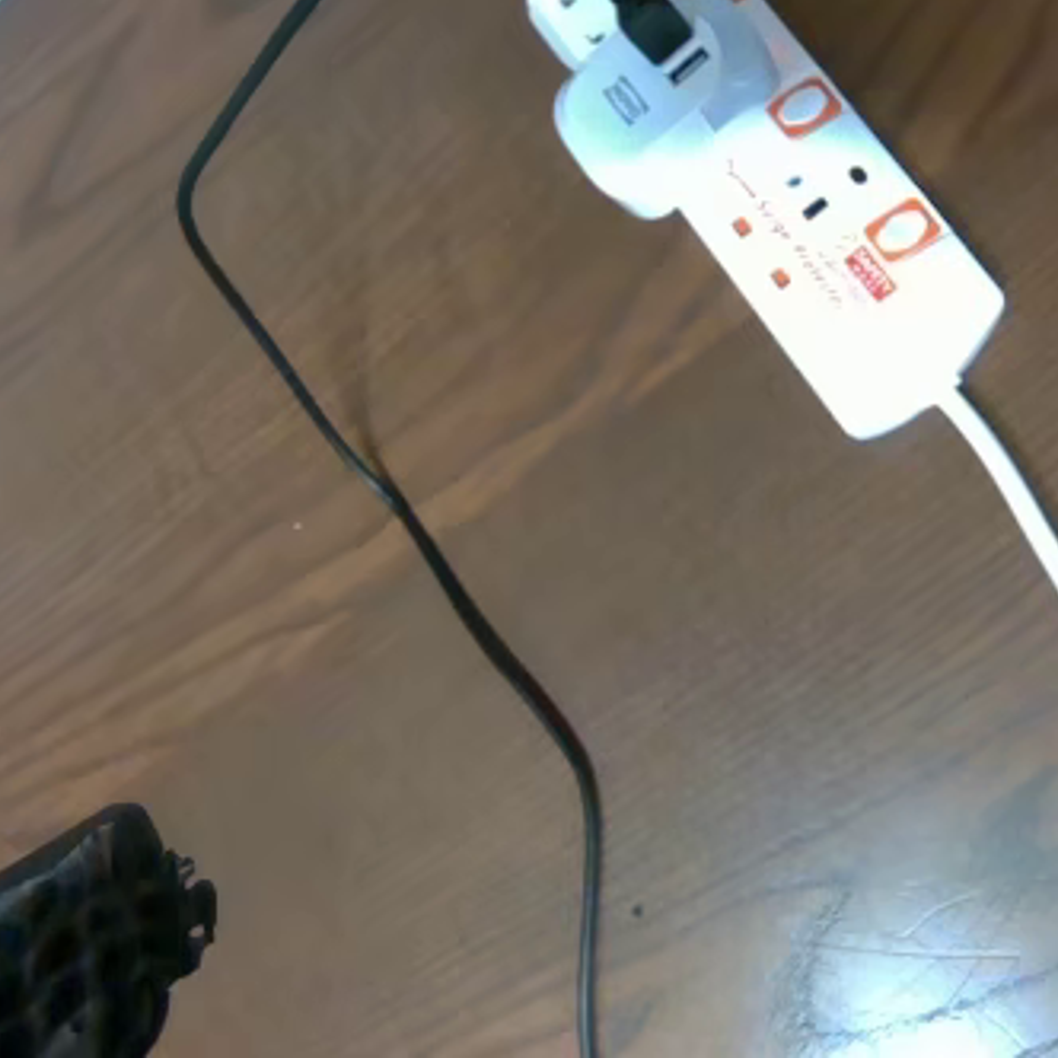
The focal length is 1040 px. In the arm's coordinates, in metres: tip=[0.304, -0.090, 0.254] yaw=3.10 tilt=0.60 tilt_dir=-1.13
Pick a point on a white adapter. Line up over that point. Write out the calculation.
White adapter: at (721, 135)
Going straight down, the gripper lands at: (897, 660)
Offset right in the image ≈ -0.047 m
Offset up in the image ≈ 0.165 m
Image right, in the arm's axes = (cos(yaw), sin(yaw)) = (cos(3.10), sin(3.10)) = (-0.999, 0.042)
Image up, in the arm's axes = (-sin(yaw), cos(yaw)) = (-0.042, -0.999)
Move = offset right * image right + offset up * image up = -0.047 * (-0.999, 0.042) + 0.165 * (-0.042, -0.999) = (0.040, -0.167) m
Target = tip + move = (0.304, -0.090) + (0.040, -0.167) = (0.344, -0.257) m
Length of the move = sqrt(0.040^2 + (-0.167)^2) = 0.172 m
Lined up to begin with (within 0.02 m)? 0.172 >= 0.02, so no
